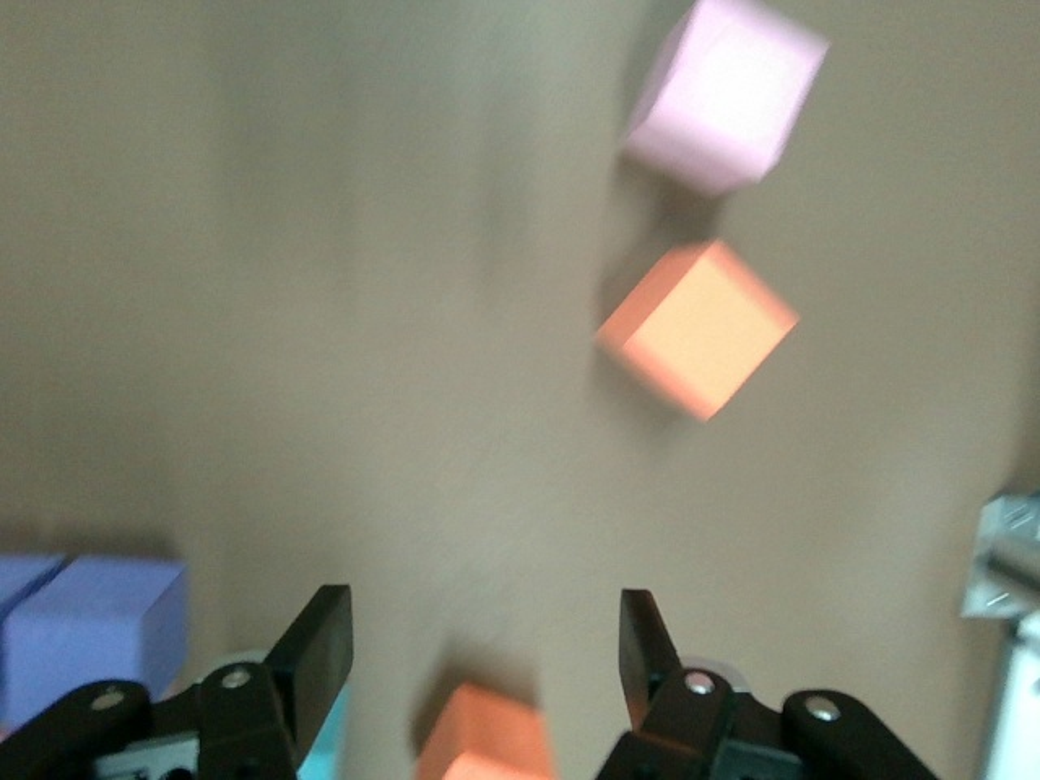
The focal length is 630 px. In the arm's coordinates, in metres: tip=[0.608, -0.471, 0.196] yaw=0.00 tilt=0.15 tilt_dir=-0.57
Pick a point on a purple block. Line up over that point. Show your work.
Purple block: pixel (735, 72)
Where the gripper would land: (462, 448)
Offset right in the picture ≈ 0.129 m
Offset up in the picture ≈ 0.184 m
Picture right, in the arm's axes = (cos(yaw), sin(yaw)) = (cos(0.00), sin(0.00)) = (1.000, 0.000)
Picture up, in the arm's axes = (-sin(yaw), cos(yaw)) = (0.000, 1.000)
Move = offset right × picture right + offset up × picture up = 0.129 × (1.000, 0.000) + 0.184 × (0.000, 1.000) = (0.129, 0.184) m
New position = tip + move = (0.608, -0.471) + (0.129, 0.184) = (0.737, -0.287) m
Distance to move = √(0.129² + 0.184²) = 0.225 m
Lined up before the move (within 0.02 m)? 0.225 ≥ 0.02, so no
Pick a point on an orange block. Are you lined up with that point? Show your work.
Orange block: pixel (485, 738)
Where the gripper would land: (462, 448)
Offset right in the picture ≈ 0.005 m
Offset up in the picture ≈ -0.153 m
Picture right, in the arm's axes = (cos(yaw), sin(yaw)) = (cos(0.00), sin(0.00)) = (1.000, 0.000)
Picture up, in the arm's axes = (-sin(yaw), cos(yaw)) = (0.000, 1.000)
Move = offset right × picture right + offset up × picture up = 0.005 × (1.000, 0.000) + (-0.153) × (0.000, 1.000) = (0.005, -0.153) m
New position = tip + move = (0.608, -0.471) + (0.005, -0.153) = (0.613, -0.624) m
Distance to move = √(0.005² + (-0.153)²) = 0.153 m
Lined up (within 0.02 m)? 0.153 ≥ 0.02, so no
